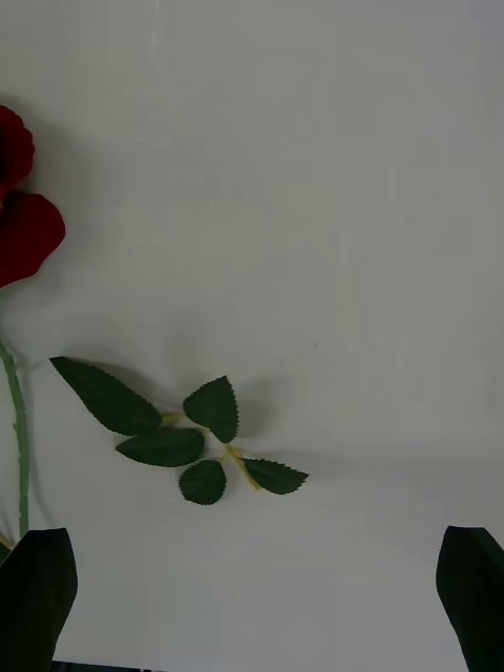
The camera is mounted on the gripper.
What is the depth value of the rose at pixel column 21, row 211 (inches)?
Answer:
I'd say 7.8 in.
How far into the scene is the spot at column 69, row 633, counting from the camera (inches)?
Answer:
The spot at column 69, row 633 sits about 14.0 in away.
Distance between the rose at pixel column 21, row 211 and the spot at column 374, row 551 please
Report lengths in inches.
Answer:
approx 11.0 in
What distance separates the spot at column 374, row 551 from the camera (inches)?
Answer:
10.1 in.
For this image, is the camera closer to the spot at column 160, row 458 or not, when compared with the spot at column 182, row 62?
Answer:
no
Estimate depth: the spot at column 273, row 647. Report lengths in inches.
Answer:
Around 12.3 in.
